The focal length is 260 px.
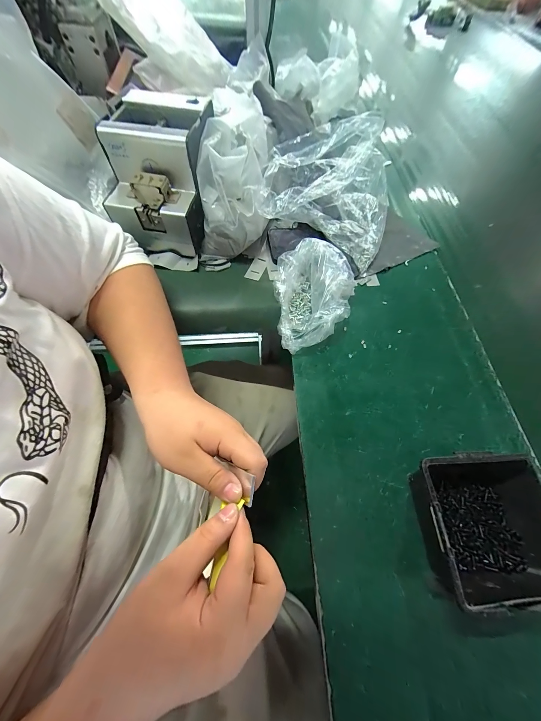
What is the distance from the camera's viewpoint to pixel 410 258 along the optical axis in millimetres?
466

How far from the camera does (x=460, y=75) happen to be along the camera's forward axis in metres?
1.333

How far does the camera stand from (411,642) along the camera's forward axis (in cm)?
24.7

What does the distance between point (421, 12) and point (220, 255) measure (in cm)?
186.7

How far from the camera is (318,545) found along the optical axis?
27.3 centimetres

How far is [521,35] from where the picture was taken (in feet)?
4.001

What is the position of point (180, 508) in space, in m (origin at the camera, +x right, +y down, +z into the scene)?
(-0.110, 0.181, 0.317)

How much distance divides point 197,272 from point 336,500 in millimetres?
382

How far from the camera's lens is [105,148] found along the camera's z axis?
366 millimetres

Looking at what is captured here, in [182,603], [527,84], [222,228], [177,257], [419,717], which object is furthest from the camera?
[527,84]

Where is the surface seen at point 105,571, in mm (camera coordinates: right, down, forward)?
(-145, 185, 228)

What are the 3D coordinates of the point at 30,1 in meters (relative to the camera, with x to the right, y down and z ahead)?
(-0.343, -0.514, 0.372)

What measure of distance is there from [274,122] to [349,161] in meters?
0.154

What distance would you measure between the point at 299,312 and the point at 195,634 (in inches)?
13.82

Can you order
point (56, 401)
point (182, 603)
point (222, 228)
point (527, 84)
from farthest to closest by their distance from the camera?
point (527, 84)
point (222, 228)
point (56, 401)
point (182, 603)

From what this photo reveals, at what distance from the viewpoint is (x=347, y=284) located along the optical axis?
393mm

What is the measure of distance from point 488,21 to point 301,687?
92.13 inches

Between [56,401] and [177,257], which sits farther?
[177,257]

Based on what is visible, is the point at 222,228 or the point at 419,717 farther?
the point at 222,228

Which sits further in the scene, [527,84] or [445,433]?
[527,84]

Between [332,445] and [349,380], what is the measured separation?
0.092 metres

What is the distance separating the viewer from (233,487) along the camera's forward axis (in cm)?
21.4

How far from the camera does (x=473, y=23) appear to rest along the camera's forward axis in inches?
45.70
